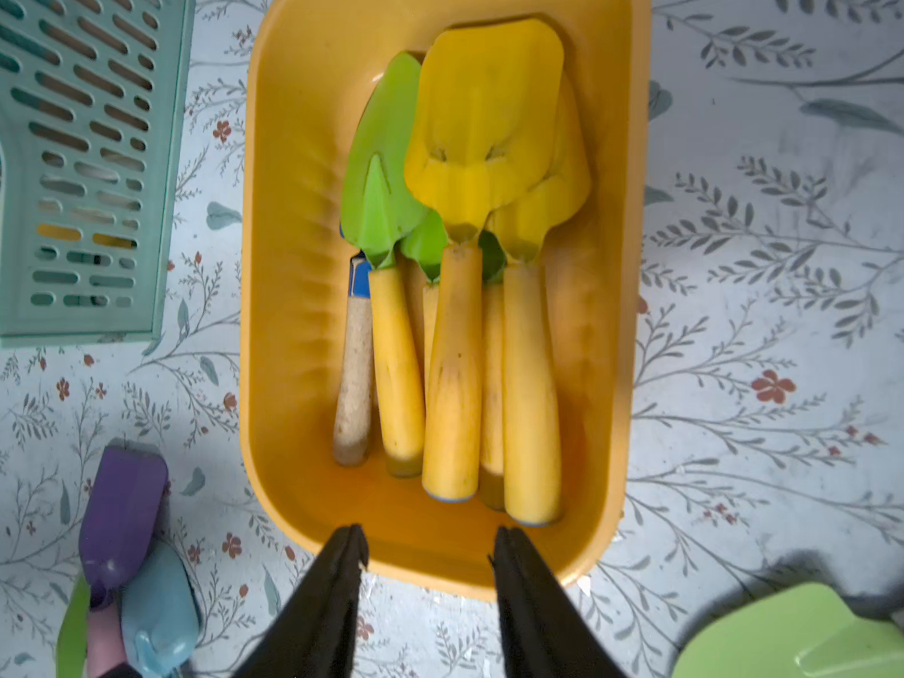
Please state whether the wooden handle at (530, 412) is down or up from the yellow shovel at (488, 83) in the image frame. down
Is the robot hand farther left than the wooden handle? yes
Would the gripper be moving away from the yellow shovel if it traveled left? yes
